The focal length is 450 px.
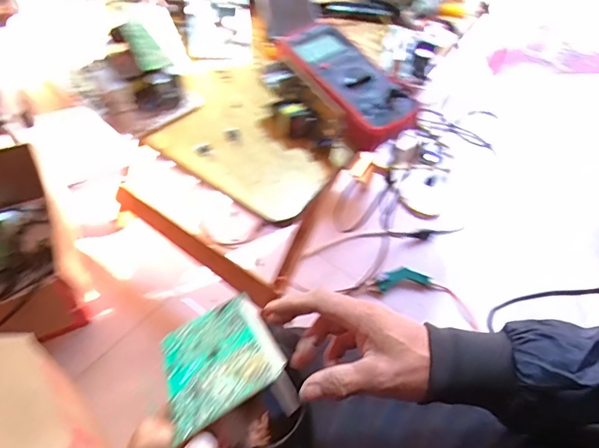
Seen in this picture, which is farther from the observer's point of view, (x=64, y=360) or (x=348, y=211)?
(x=348, y=211)

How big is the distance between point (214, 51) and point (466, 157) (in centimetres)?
94.4

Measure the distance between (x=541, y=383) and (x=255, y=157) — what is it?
34.1cm

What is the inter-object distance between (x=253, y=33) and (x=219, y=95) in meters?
0.13

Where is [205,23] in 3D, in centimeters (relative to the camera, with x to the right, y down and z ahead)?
(-12.2, -26.0, 58.1)

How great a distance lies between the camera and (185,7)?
1.966ft

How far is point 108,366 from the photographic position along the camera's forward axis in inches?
36.68

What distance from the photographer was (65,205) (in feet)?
3.39

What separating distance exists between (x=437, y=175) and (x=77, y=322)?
3.129ft

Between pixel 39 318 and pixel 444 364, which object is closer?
pixel 444 364

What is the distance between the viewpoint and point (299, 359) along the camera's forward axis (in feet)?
1.44

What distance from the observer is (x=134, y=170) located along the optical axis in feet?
3.39

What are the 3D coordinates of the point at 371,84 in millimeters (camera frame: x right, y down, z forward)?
(82, -160, 512)

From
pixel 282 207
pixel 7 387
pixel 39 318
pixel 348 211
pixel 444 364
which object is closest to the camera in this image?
pixel 444 364

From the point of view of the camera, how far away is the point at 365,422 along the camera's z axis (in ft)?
1.59

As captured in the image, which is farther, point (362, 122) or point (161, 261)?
point (161, 261)

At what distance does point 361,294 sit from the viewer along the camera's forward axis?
3.325ft

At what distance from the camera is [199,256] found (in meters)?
0.94

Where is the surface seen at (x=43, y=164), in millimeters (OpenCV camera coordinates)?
(-581, -136, 1014)

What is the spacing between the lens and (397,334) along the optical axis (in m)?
0.37

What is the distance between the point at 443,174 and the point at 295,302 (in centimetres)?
96.8

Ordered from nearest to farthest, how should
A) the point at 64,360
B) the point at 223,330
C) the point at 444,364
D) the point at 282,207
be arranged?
the point at 223,330 < the point at 444,364 < the point at 282,207 < the point at 64,360

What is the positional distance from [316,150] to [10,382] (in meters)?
0.48
